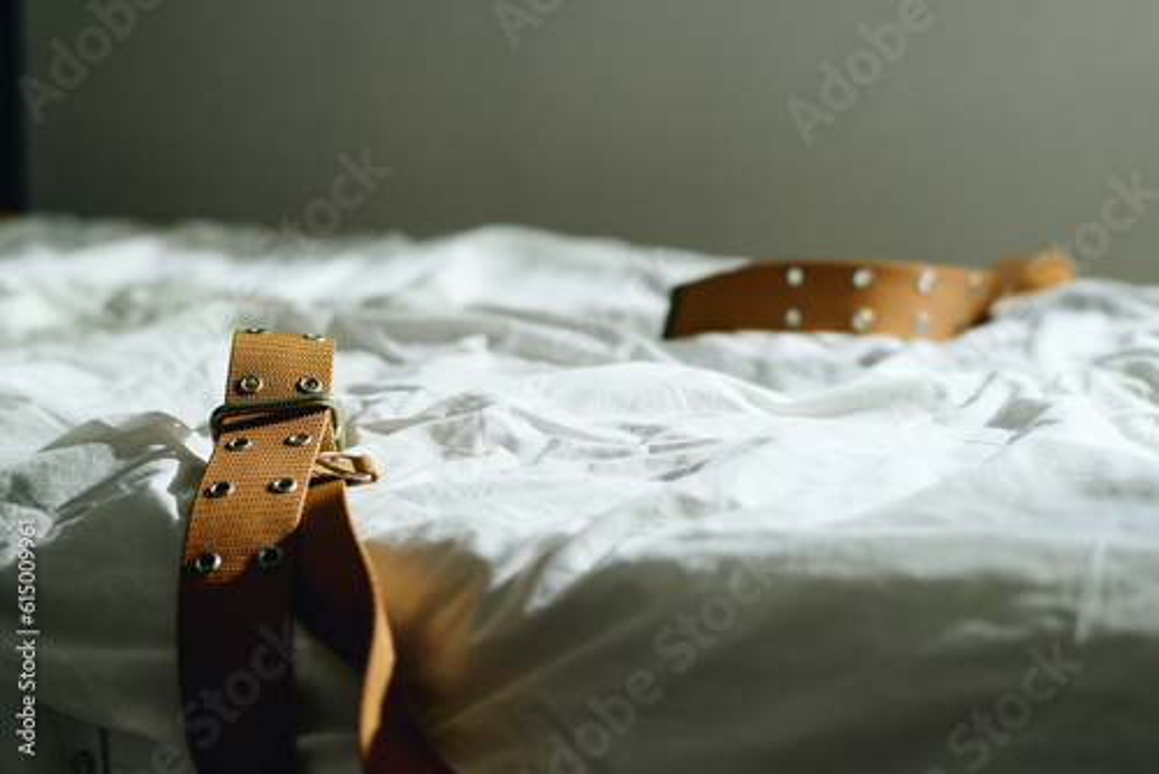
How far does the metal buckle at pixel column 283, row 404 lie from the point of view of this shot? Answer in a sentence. It's about 651 mm away.
